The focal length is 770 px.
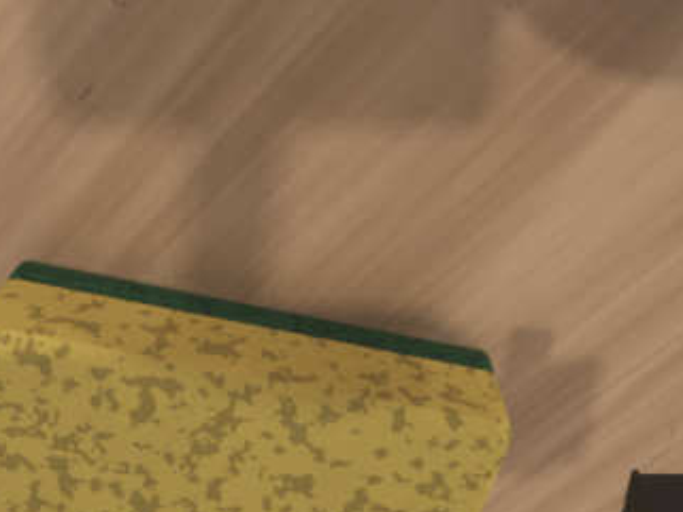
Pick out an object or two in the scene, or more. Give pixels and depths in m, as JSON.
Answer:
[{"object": "sponge", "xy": [220, 459], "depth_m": 0.135}]

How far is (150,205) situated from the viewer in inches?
5.55

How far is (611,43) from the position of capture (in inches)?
5.05

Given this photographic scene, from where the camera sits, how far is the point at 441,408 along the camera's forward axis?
0.134 meters

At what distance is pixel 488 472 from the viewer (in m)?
0.137

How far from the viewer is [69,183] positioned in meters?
0.139

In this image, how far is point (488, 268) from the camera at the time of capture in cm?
14.7
